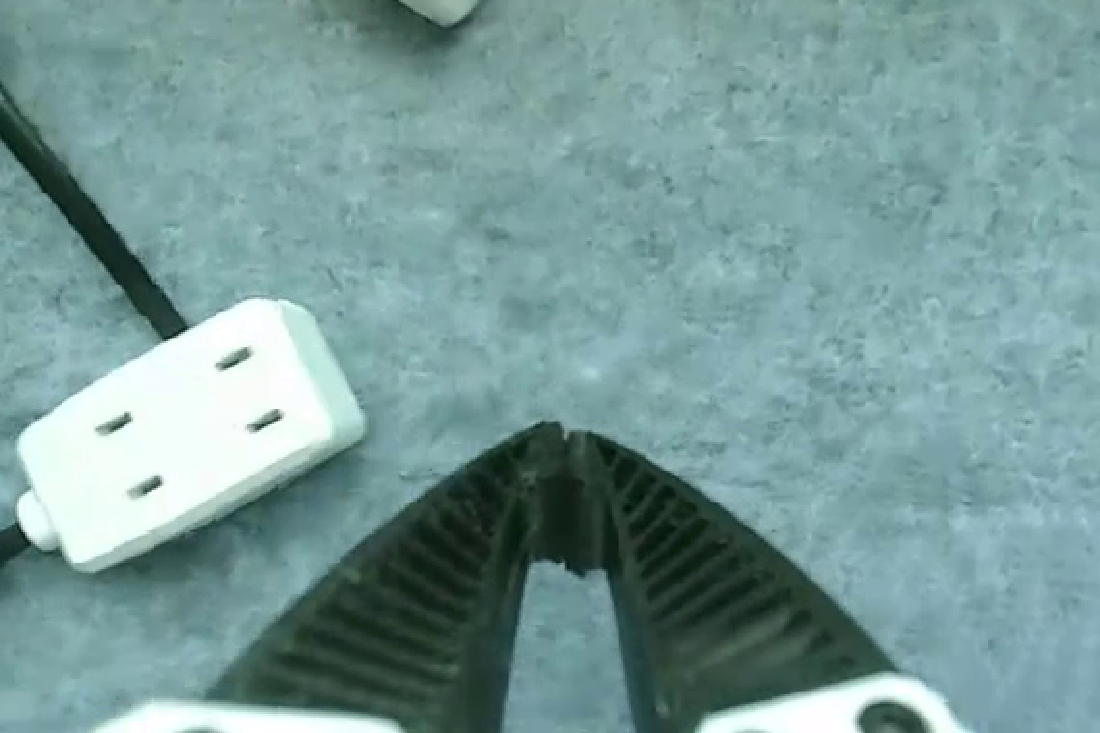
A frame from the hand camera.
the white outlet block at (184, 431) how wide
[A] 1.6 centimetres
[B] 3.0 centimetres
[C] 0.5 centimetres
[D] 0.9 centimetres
[B] 3.0 centimetres
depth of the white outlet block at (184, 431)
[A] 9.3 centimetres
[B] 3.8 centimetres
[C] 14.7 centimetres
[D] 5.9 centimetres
[C] 14.7 centimetres
